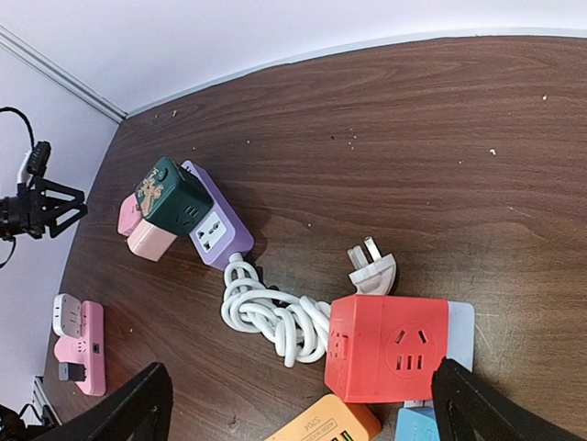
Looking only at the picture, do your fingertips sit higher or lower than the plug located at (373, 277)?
In the picture, the fingertips appear lower than the plug located at (373, 277).
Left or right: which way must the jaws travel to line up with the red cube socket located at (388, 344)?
Should be right.
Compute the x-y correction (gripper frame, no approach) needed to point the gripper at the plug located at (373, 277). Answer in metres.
To center the plug located at (373, 277) on the tool axis, the gripper moves 0.051 m right and 0.036 m down.
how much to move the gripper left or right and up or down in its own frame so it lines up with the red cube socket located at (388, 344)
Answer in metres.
Aligning the claw with the red cube socket located at (388, 344) in gripper coordinates takes 0.045 m right and 0.033 m down.
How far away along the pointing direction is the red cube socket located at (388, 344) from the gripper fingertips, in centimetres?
It's 4.8 cm.
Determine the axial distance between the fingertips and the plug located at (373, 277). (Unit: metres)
Around 0.114 m forward.
